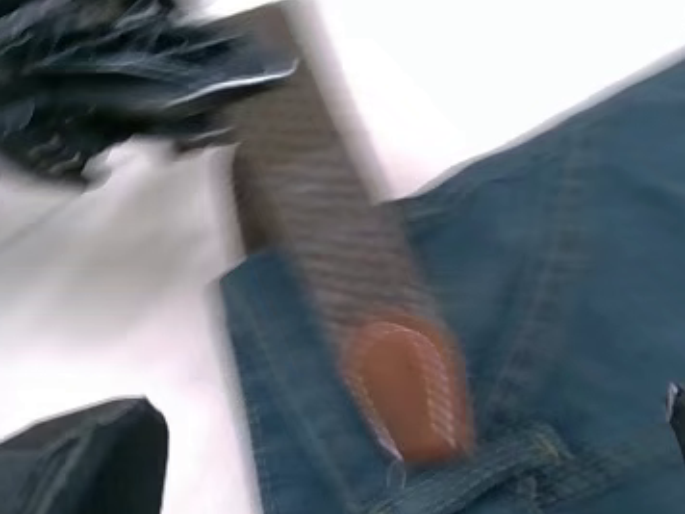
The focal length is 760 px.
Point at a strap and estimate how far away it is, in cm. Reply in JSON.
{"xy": [393, 345], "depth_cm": 20.4}
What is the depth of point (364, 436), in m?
0.218
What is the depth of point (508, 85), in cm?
35.0
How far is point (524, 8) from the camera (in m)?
0.397
